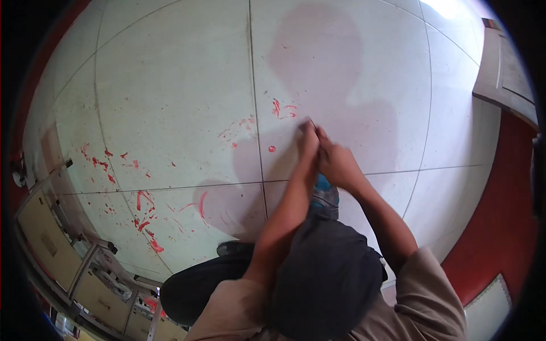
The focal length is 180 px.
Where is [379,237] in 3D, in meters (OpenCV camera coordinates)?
(0.211, 0.124, 0.304)

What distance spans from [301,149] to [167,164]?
1.334 ft

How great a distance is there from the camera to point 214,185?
0.52 metres

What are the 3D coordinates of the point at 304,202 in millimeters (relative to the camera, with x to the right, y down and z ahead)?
(55, 52, 361)

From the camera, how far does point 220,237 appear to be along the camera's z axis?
2.046 ft

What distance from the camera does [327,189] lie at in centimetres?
48.7

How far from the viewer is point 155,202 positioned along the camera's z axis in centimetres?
54.2

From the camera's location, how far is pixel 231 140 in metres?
0.45

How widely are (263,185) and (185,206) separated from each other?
0.30 meters

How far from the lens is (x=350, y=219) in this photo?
2.007 feet

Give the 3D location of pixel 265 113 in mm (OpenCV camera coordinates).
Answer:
(-30, -162, 423)

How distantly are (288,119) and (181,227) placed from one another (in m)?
0.57

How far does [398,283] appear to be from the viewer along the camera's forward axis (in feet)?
0.75

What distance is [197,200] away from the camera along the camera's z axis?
0.54 metres

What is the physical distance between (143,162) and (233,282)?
1.606 feet

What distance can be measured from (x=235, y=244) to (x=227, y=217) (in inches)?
5.26

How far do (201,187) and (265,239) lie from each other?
0.29 metres

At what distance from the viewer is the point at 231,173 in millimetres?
497
